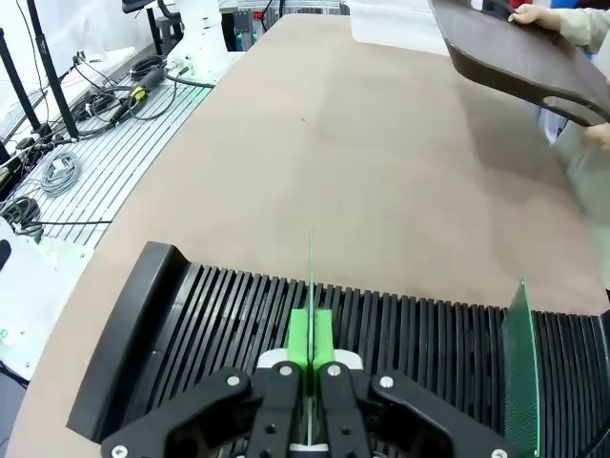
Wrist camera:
Looking at this photo, what's the depth of the spot at pixel x=405, y=258?
Options: 32.3 cm | 60.3 cm
Answer:
32.3 cm
Depth of the spot at pixel x=257, y=321 from the viewer?
Options: 26.6 cm | 15.9 cm
Answer:
26.6 cm
Give me the depth of the spot at pixel x=67, y=111.
Options: 118.9 cm | 60.7 cm
Answer:
60.7 cm
Checking: how far is the spot at pixel x=257, y=321 from the spot at pixel x=354, y=218?
Options: 15.5 cm | 29.6 cm | 8.1 cm | 4.2 cm
Answer:
15.5 cm
Is the spot at pixel x=428, y=237 less than 70 cm from the camera?
Options: No | Yes
Answer:
Yes
For this image, determine the depth of the spot at pixel x=460, y=358.
Options: 23.7 cm | 14.4 cm | 38.9 cm
Answer:
23.7 cm
camera to the spot at pixel x=354, y=218 distance pls
Options: 67.9 cm | 35.7 cm
Answer:
35.7 cm
camera to the spot at pixel x=60, y=30 distance pls
Options: 70.2 cm | 46.0 cm | 19.7 cm | 30.1 cm
Answer:
70.2 cm
